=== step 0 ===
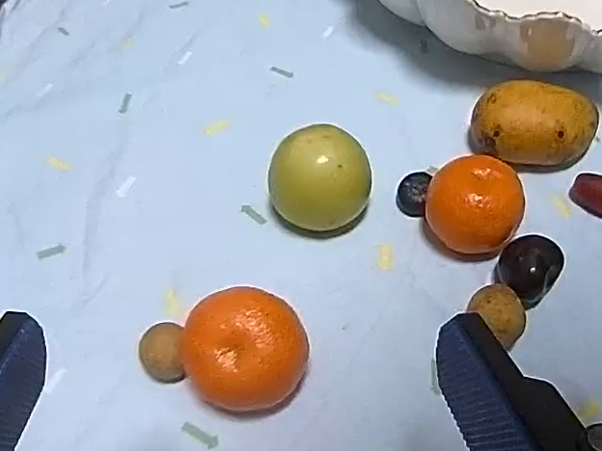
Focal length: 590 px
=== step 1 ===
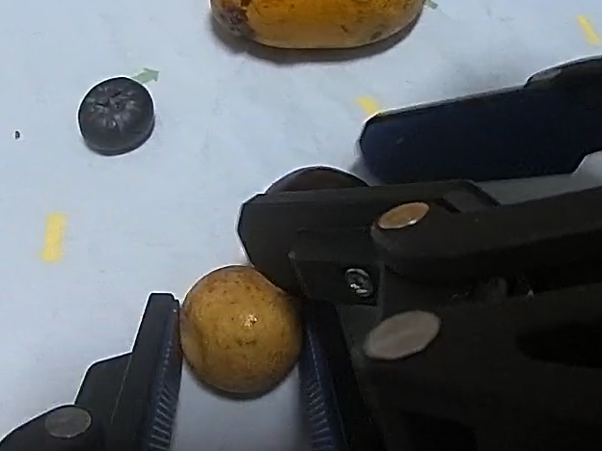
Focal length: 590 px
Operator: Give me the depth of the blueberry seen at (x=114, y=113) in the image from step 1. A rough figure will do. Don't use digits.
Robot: one hundred fifty-seven millimetres
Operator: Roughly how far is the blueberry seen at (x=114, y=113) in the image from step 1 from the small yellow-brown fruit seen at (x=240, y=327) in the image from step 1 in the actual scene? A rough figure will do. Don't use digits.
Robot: seventy-six millimetres
